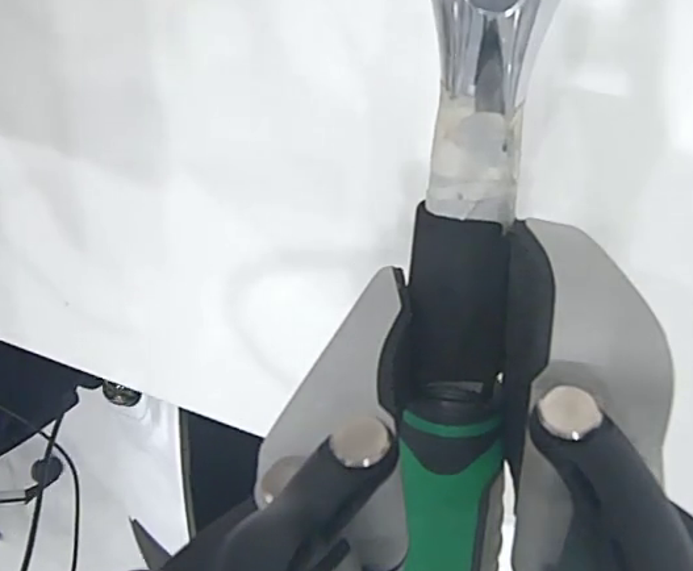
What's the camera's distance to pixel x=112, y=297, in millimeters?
Depth: 266 mm.

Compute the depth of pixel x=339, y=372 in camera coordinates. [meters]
I'd say 0.10 m.

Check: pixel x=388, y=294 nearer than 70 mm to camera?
no

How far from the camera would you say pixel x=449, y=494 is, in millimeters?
Close to 121 mm.

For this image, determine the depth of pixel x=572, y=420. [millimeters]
Maybe 79 mm.

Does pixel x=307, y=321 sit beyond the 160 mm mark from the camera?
yes

